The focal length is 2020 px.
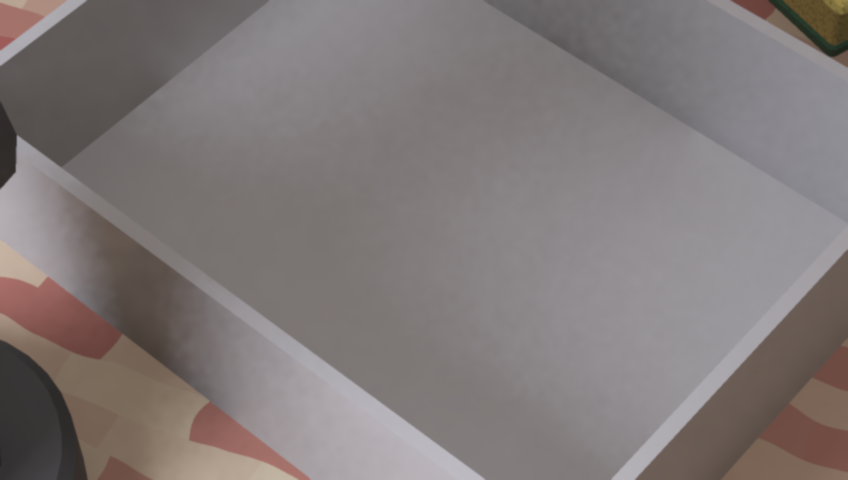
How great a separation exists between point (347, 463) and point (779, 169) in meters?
0.208

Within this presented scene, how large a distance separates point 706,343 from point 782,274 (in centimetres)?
4.2

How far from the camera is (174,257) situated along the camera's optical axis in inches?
25.44

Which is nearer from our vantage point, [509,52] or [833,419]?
[833,419]

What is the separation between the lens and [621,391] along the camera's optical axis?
27.32 inches

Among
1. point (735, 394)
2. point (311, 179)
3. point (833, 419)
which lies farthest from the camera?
point (311, 179)

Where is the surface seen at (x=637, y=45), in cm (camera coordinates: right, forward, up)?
(8.0, 75.5, 7.3)

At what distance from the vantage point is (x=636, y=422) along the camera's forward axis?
2.251ft

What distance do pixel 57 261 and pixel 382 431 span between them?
164mm

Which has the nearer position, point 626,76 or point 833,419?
point 833,419

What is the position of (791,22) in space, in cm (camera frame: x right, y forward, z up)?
(14.6, 80.0, 8.6)

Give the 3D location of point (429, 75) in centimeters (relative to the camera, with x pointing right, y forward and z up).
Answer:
(0.2, 78.3, 6.4)

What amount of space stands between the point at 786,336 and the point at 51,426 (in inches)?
9.35

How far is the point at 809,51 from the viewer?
0.695 meters

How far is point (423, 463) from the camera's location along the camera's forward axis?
605 millimetres

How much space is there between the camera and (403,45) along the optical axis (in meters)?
0.793

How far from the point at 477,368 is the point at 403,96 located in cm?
12.8

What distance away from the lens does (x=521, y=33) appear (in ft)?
2.611

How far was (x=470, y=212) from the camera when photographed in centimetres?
74.2

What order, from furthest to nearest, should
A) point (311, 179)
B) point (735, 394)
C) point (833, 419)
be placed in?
point (311, 179), point (833, 419), point (735, 394)

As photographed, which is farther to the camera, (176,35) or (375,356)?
(176,35)

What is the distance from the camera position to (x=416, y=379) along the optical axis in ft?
2.291

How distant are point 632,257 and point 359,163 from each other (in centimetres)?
10.9
